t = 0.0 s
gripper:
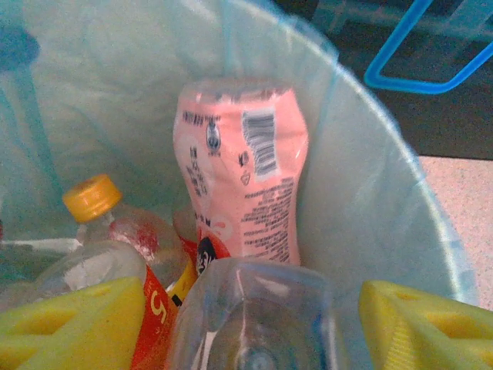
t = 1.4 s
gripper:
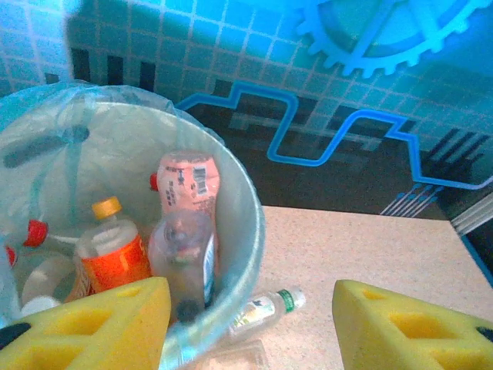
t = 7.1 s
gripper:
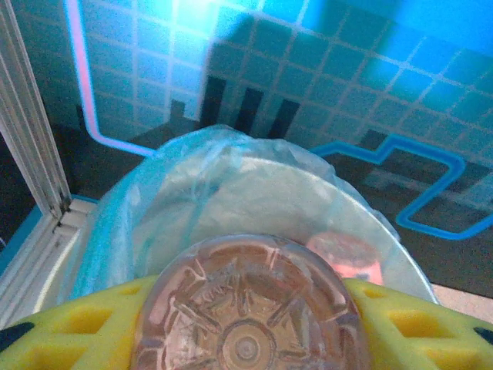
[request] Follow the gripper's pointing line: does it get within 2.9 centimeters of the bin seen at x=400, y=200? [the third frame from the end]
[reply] no
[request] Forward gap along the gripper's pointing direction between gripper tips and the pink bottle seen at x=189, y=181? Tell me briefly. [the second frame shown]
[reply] Something like 21.9 centimeters.
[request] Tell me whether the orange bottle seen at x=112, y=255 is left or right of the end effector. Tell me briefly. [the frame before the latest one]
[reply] The orange bottle seen at x=112, y=255? left.
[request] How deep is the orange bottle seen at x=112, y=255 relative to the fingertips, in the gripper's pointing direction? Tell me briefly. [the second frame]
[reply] About 14.7 centimeters.
